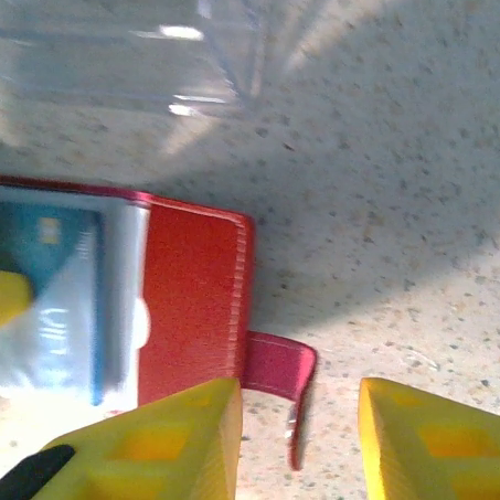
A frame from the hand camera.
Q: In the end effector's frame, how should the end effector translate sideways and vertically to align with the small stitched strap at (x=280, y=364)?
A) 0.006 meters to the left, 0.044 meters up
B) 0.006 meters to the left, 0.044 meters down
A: B) 0.006 meters to the left, 0.044 meters down
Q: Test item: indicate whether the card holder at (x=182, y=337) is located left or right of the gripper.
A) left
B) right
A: A) left
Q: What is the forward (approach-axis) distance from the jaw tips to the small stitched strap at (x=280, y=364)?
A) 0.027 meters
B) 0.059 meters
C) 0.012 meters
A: B) 0.059 meters
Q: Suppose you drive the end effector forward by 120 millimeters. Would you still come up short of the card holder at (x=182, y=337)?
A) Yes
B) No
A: B) No
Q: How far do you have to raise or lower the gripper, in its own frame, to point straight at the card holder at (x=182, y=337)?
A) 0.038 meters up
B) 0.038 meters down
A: B) 0.038 meters down
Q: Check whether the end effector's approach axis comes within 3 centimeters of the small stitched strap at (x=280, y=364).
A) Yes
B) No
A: B) No
